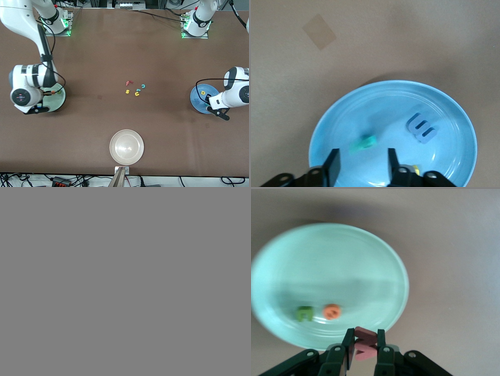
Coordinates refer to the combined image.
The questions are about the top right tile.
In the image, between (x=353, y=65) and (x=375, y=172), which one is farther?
(x=375, y=172)

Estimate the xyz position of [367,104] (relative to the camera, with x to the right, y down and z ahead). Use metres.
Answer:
(-0.010, 0.013, 0.186)

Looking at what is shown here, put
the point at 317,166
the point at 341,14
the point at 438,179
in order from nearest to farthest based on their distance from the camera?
the point at 438,179
the point at 317,166
the point at 341,14

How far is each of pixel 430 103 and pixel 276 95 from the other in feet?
0.587

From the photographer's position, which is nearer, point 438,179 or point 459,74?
point 438,179

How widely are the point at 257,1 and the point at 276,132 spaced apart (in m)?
0.144

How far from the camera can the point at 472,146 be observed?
0.189 metres

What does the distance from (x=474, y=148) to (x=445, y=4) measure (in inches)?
6.46

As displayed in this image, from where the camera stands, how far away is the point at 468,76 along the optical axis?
0.188m

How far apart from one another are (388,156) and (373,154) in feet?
0.229

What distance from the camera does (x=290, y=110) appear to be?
0.620ft

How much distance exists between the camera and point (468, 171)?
19.6cm

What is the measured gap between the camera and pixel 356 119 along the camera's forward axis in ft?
0.626

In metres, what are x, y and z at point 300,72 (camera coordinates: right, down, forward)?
(-0.084, -0.023, 0.178)

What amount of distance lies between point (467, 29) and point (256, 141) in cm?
28.3

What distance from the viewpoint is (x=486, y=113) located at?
0.661ft

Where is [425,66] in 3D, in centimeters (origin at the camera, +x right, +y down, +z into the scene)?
(5.7, -3.1, 18.3)

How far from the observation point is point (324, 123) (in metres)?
0.174

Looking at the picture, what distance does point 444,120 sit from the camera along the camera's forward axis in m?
0.195

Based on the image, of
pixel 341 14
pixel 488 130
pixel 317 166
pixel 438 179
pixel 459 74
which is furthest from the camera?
pixel 488 130

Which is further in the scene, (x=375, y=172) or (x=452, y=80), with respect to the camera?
(x=375, y=172)

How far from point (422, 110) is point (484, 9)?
125mm

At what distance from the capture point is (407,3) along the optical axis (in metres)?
0.165
